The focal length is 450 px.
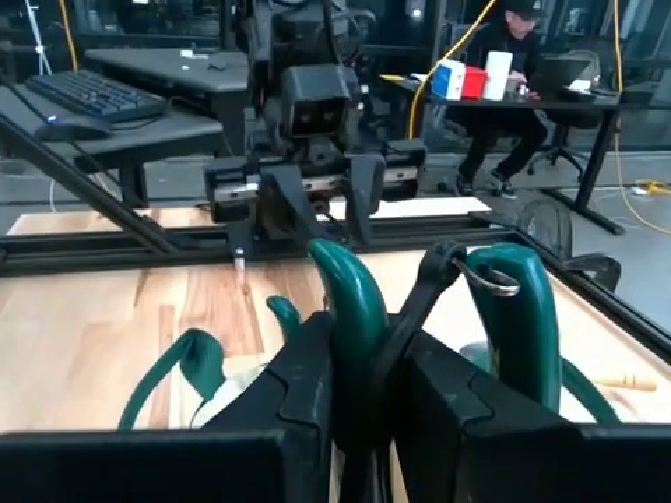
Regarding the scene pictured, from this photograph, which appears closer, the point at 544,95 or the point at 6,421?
the point at 6,421

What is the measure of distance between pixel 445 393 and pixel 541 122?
3399 mm

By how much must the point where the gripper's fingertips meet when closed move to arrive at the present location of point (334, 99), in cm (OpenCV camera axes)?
(-0.8, -13.4, 23.6)

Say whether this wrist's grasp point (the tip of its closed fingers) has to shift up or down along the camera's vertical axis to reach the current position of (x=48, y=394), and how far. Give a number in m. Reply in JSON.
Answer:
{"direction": "down", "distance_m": 0.105}

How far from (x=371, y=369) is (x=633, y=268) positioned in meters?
3.08

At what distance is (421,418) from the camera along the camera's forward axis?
0.246 feet

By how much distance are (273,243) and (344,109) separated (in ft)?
0.94

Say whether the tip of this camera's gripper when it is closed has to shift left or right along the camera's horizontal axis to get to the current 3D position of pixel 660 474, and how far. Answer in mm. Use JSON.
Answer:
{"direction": "right", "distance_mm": 20}

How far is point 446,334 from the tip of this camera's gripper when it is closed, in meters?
0.42

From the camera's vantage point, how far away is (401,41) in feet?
11.40

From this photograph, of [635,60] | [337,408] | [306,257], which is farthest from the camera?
[635,60]

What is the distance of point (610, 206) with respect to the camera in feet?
11.35

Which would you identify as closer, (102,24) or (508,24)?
(508,24)

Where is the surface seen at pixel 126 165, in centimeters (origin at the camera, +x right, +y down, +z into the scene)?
(-40.0, -16.5, 84.8)

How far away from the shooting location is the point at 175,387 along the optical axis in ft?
1.30

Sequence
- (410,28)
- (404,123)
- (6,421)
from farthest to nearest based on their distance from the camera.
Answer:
1. (410,28)
2. (404,123)
3. (6,421)

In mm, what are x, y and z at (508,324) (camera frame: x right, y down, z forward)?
(35, 15, 94)

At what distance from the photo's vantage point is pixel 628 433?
36 mm

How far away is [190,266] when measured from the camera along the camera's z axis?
1.880 feet

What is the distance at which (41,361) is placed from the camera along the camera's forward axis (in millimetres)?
411

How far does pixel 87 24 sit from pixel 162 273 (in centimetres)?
333.5

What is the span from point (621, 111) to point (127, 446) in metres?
3.72

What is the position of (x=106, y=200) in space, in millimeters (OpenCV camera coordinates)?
(-264, -59, 512)

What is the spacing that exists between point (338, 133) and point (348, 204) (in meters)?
0.06

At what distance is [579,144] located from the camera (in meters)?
3.85

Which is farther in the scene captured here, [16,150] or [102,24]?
[102,24]

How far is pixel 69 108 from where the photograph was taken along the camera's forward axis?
958 mm
